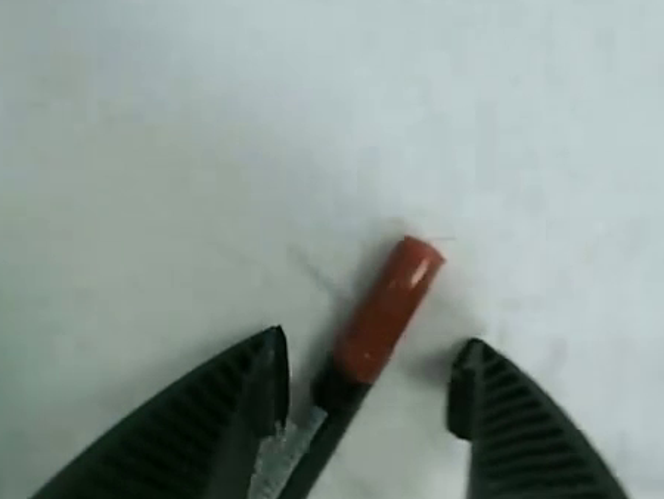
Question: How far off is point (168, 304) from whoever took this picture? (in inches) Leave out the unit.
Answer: 5.2

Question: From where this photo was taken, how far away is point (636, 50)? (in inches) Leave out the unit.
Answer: 4.8

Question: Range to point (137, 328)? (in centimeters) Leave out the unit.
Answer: 13.4

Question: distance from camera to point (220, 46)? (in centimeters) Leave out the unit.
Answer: 12.2

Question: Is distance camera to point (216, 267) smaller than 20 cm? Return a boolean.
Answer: true

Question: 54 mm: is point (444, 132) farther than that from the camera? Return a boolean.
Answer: true

